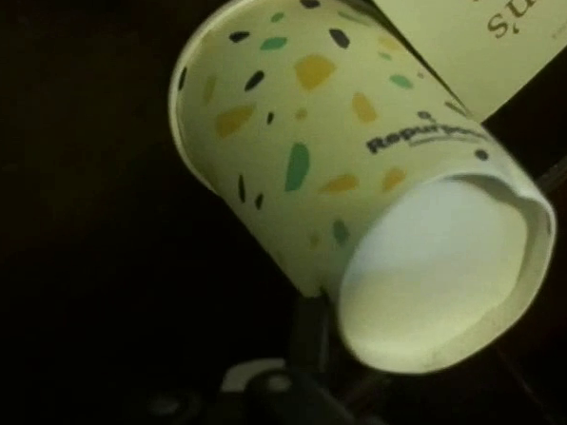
camera depth of point (66,46) - 224mm.
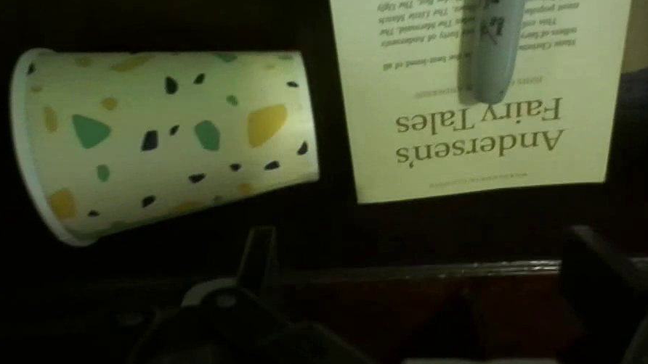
camera depth of point (510,270) - 338mm.
